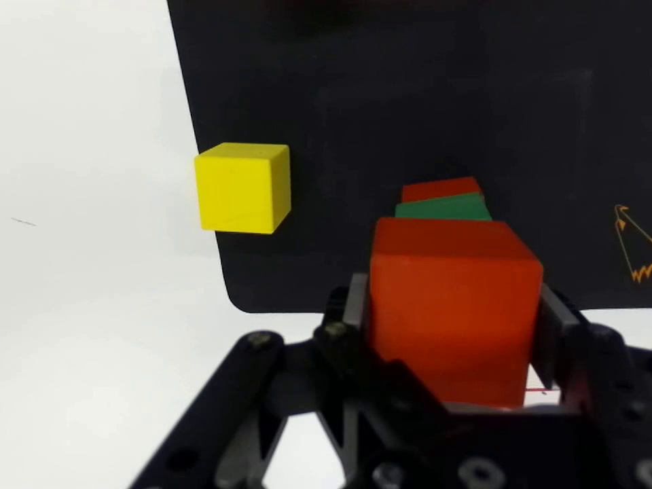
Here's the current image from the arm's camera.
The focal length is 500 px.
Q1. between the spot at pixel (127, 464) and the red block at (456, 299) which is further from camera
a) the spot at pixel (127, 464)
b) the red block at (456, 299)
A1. a

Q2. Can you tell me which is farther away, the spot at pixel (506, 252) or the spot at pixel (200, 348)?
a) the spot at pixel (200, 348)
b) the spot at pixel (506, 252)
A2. a

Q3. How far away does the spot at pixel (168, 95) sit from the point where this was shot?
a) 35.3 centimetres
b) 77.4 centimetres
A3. a

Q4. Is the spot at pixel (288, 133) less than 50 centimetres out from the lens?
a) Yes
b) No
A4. a

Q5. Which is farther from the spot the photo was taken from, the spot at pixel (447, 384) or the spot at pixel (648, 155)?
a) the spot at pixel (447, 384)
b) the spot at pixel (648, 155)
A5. b

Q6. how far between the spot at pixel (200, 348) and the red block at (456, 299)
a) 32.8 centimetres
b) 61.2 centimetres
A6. a

